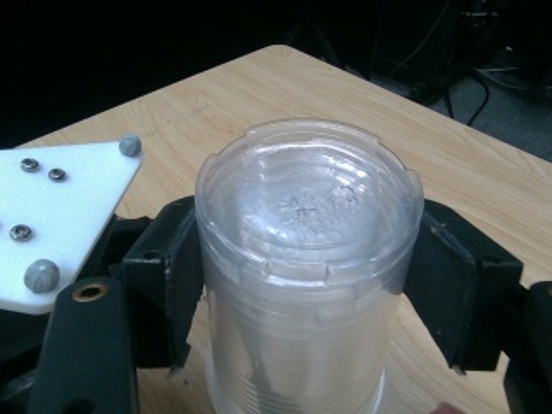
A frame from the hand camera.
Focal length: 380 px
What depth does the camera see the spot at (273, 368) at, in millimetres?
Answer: 88 mm.
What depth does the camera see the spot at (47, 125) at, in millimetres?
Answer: 1008 mm.
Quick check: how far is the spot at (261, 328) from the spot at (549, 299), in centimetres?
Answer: 5.4 cm.
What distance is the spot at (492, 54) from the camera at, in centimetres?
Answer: 177.6 cm.
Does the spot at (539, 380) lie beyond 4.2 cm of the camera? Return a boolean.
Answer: True
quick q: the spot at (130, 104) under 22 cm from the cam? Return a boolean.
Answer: False
